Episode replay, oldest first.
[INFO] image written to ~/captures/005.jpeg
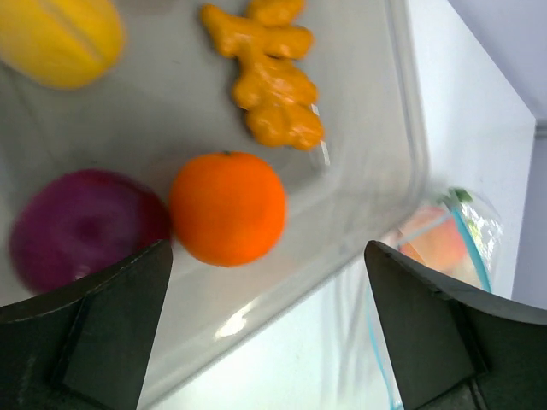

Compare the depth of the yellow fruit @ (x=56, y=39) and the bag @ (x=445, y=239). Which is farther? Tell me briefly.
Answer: The bag.
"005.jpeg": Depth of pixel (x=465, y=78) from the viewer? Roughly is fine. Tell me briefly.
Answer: Depth: 50 cm.
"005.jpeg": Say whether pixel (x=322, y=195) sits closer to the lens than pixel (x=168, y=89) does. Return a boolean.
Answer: false
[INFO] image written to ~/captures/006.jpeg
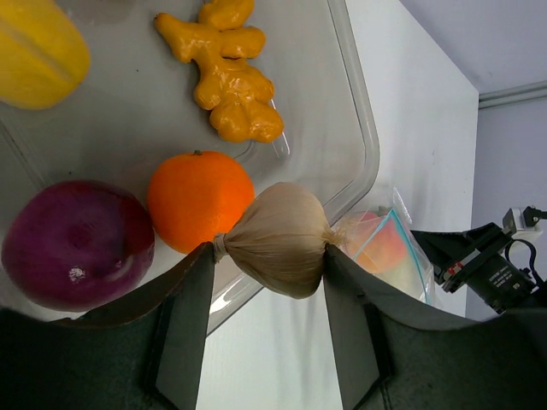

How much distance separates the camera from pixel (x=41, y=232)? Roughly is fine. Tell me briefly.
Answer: Depth: 17 cm.
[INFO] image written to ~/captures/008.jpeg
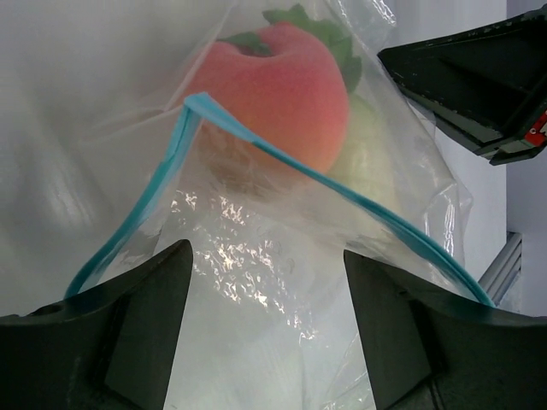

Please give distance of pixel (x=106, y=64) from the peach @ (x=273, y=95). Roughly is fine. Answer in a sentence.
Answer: My estimate is 7 cm.
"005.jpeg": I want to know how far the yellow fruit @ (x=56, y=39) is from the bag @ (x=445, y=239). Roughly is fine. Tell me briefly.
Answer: About 38 cm.
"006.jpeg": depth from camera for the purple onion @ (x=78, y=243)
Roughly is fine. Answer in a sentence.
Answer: It's roughly 17 cm from the lens.
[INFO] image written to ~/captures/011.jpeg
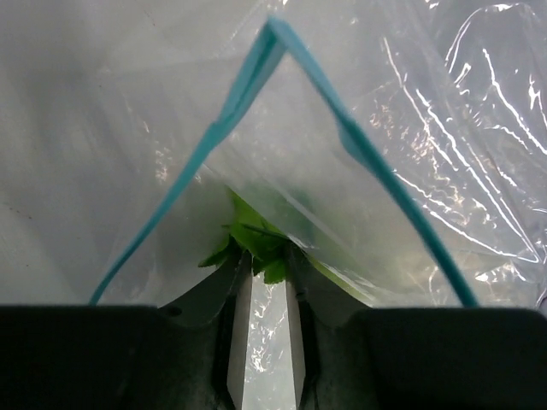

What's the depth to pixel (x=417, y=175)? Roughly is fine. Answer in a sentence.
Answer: Its depth is about 18 cm.
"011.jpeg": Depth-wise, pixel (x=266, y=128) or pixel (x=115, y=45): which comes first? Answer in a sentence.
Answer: Pixel (x=115, y=45) is closest.
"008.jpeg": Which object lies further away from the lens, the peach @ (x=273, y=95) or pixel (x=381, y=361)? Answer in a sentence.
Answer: The peach @ (x=273, y=95) sits farther back.
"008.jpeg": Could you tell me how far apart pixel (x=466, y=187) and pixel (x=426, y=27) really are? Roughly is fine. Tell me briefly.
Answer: Close to 20 cm.
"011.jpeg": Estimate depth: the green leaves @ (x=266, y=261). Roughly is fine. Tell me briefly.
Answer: About 14 cm.
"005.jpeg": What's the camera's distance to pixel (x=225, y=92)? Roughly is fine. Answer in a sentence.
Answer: It's roughly 26 cm from the lens.
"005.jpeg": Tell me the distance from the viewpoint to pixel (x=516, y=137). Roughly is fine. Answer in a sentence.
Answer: It's about 65 cm away.
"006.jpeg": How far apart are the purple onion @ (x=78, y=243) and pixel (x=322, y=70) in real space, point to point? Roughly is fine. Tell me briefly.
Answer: Roughly 33 cm in a straight line.
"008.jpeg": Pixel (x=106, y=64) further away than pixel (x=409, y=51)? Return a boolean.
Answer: false
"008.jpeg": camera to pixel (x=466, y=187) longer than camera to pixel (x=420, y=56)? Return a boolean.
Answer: true
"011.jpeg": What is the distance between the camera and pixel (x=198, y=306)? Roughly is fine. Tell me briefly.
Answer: 8 cm, roughly.
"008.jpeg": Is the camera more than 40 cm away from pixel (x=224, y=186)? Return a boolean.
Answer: false
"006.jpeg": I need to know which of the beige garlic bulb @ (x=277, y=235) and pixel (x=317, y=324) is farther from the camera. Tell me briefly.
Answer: Farther: pixel (x=317, y=324)
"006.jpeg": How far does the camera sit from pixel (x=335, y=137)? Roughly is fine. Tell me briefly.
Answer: 41 cm, roughly.
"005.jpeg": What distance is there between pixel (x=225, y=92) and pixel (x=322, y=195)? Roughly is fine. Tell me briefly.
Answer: Looks like 14 cm.
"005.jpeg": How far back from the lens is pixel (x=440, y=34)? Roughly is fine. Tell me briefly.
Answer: 45 cm.
